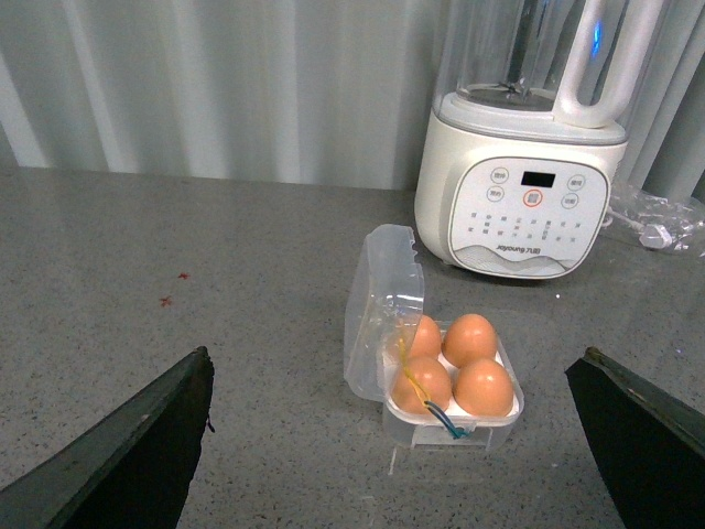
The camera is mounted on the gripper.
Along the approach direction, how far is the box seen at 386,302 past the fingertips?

I'd say 5.5in.

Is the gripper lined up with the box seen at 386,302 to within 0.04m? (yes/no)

no

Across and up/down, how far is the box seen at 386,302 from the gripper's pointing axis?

Go 0.5in right and 3.1in down.

